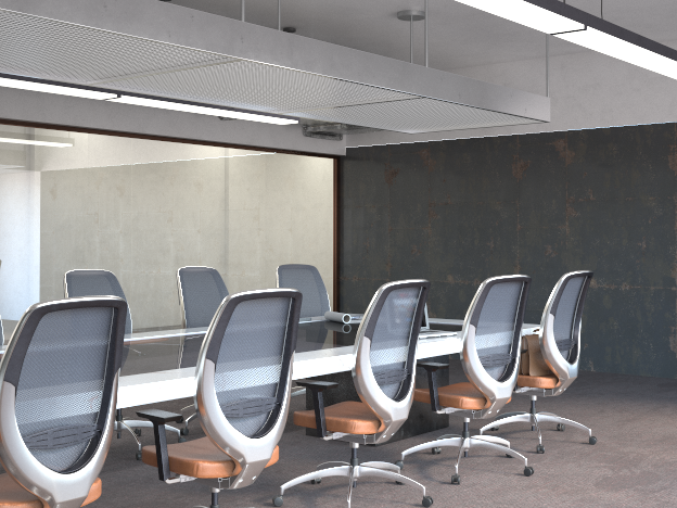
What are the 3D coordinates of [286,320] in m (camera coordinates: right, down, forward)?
(-0.22, 0.29, 4.17)

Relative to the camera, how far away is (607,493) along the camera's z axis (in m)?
5.14

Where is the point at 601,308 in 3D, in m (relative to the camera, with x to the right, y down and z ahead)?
(2.73, 0.57, 9.85)

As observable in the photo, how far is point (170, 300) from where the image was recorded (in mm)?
10208

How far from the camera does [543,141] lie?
10.3 metres

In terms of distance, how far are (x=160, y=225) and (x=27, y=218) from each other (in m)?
1.50

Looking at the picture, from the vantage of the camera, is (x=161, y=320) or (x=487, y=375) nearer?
(x=487, y=375)

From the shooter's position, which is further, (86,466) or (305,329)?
(305,329)

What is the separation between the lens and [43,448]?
3.43 metres

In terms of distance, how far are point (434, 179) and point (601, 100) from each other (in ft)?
7.40

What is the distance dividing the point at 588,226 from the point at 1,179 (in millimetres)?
5742

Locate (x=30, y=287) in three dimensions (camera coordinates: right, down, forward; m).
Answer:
(-2.79, 0.30, 8.99)

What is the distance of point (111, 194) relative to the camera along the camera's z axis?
31.6 ft

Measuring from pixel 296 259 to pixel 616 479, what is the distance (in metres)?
6.65

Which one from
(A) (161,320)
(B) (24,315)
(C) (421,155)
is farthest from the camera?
(C) (421,155)

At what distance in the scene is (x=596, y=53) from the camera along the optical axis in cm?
985

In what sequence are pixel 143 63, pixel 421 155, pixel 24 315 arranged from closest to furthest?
pixel 24 315 < pixel 143 63 < pixel 421 155

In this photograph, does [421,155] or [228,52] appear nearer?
[228,52]

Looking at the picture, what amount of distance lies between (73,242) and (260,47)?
4842mm

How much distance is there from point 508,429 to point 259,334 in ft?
11.0

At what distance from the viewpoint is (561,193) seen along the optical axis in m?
10.1

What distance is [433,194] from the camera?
11.2 m

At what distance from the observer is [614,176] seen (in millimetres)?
9734
